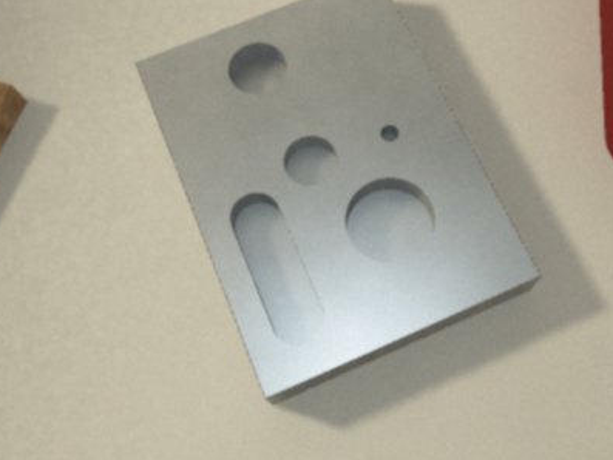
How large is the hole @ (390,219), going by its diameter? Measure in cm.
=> 3 cm
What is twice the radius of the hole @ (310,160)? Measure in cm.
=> 2 cm
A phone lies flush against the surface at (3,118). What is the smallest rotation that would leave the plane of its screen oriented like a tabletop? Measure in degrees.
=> 89 degrees
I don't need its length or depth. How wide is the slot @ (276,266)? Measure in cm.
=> 2 cm
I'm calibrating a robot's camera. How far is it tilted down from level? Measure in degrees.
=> 71 degrees
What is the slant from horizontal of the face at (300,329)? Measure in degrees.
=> 0 degrees
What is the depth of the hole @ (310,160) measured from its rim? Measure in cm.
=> 1 cm
